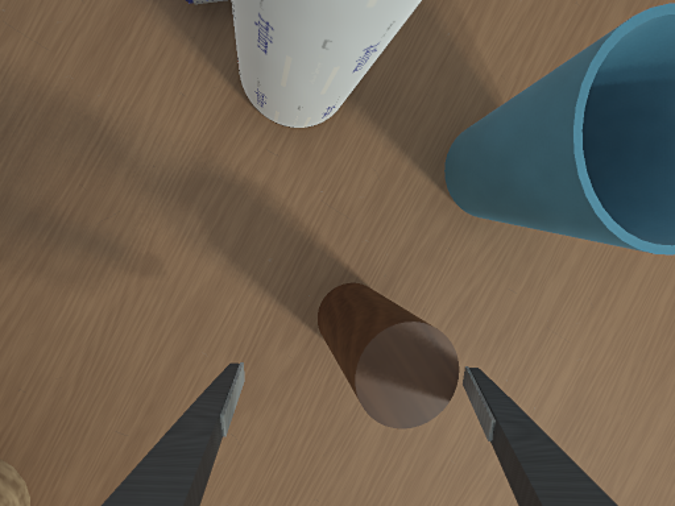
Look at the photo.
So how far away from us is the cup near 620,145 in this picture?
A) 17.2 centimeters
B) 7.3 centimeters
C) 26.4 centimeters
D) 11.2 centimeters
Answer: A) 17.2 centimeters
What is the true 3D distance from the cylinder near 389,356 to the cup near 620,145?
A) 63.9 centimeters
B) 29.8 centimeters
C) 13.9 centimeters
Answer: C) 13.9 centimeters
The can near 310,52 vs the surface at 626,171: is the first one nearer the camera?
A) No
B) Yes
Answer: B) Yes
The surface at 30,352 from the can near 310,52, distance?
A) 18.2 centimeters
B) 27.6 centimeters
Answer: A) 18.2 centimeters
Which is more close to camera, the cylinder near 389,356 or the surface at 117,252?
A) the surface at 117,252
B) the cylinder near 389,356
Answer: B) the cylinder near 389,356
